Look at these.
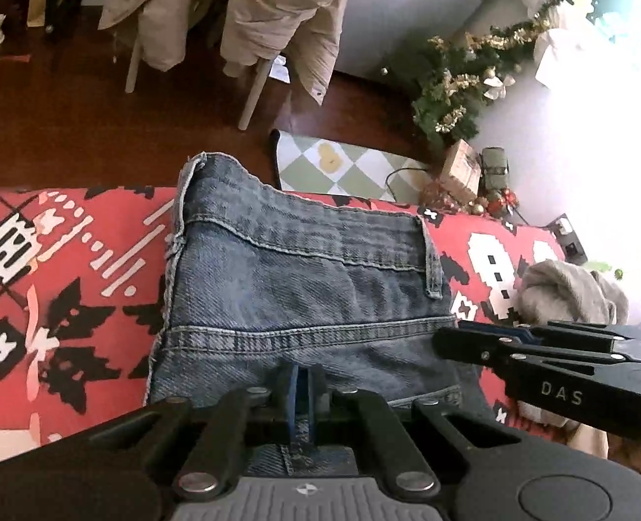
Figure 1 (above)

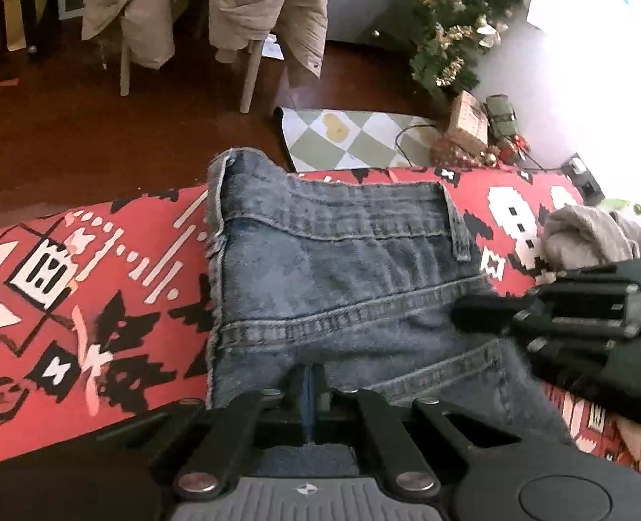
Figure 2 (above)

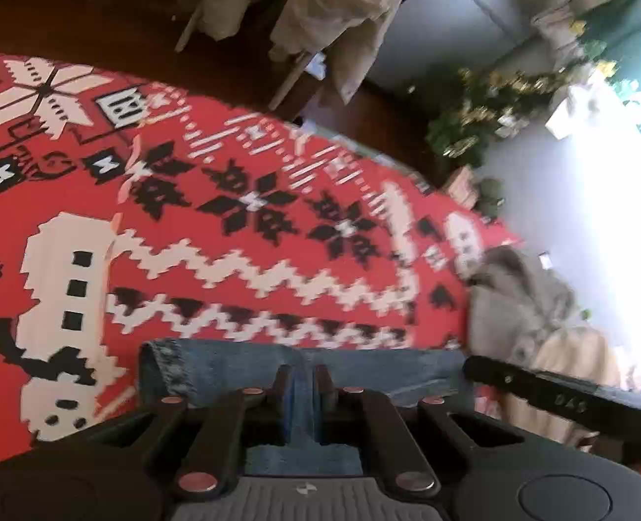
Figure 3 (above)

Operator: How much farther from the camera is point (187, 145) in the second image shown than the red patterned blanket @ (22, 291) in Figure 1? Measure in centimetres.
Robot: 73.2
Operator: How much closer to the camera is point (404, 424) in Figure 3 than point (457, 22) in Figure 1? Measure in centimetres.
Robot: 108.6
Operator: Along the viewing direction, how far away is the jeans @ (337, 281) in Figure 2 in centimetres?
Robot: 18.6
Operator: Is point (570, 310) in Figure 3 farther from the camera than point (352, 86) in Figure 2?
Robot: Nope.
